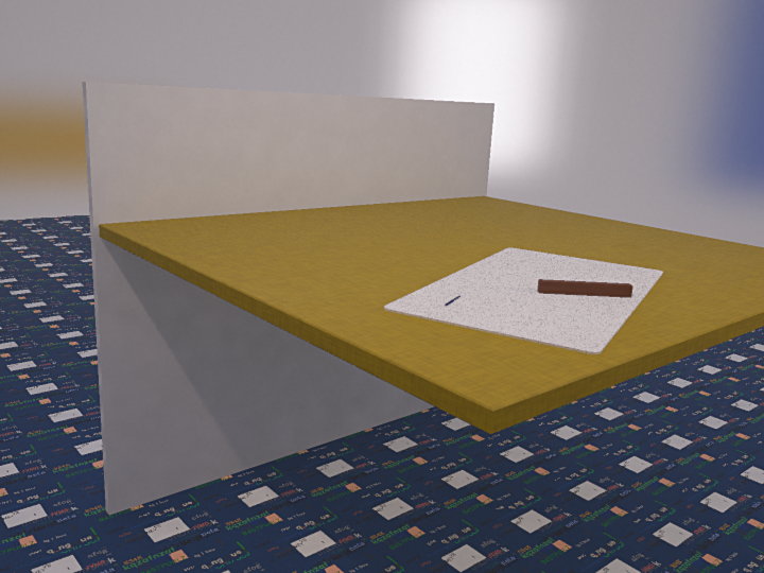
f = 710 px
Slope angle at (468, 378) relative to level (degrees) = 0°
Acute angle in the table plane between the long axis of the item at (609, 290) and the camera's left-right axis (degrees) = 1°
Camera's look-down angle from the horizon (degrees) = 15°
